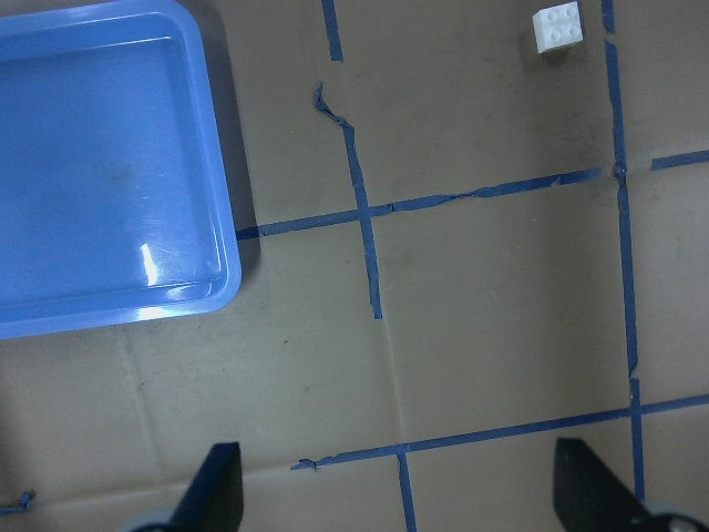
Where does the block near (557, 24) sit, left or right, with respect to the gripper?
right
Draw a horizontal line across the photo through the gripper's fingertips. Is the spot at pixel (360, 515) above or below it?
below
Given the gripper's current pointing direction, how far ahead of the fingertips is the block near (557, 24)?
285 mm
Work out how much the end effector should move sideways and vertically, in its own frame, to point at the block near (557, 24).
right by 154 mm; up by 233 mm
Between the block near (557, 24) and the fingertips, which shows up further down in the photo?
the fingertips
